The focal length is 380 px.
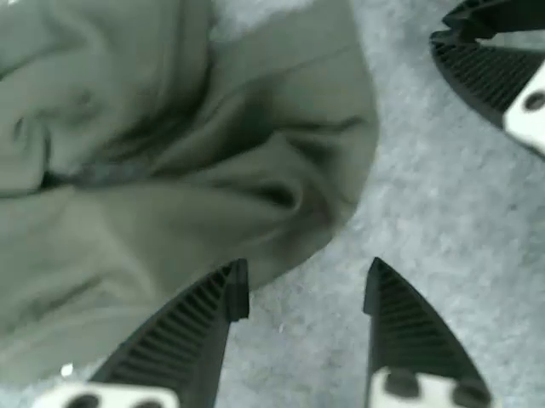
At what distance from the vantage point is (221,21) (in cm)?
16.8

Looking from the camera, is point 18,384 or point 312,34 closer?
point 312,34

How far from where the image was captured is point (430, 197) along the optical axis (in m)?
0.168

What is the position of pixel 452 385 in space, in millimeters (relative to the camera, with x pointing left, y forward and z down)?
(-35, 74, 35)

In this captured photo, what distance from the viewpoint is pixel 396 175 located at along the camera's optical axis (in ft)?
0.551

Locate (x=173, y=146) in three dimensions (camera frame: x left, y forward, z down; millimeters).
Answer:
(42, 164, -25)

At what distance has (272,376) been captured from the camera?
0.189m

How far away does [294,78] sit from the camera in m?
0.167

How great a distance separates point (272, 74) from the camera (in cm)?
16.7

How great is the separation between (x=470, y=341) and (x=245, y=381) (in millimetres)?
107

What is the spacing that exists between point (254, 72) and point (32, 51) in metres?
0.102

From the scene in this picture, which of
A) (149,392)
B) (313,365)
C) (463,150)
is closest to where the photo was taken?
(149,392)

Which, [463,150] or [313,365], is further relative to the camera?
[313,365]

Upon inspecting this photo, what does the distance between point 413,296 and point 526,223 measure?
0.092m

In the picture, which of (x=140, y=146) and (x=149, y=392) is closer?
(x=149, y=392)

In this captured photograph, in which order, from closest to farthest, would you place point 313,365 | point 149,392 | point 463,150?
1. point 149,392
2. point 463,150
3. point 313,365

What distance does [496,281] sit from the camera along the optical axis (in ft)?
0.556

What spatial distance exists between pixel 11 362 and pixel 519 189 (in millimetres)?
251

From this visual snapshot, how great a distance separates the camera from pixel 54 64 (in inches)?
6.76

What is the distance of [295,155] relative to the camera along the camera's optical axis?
0.155 meters

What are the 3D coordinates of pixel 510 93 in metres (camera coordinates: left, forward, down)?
(-0.064, 0.102, -0.030)

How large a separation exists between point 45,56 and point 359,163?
5.83 inches

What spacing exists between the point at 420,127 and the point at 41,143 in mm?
169
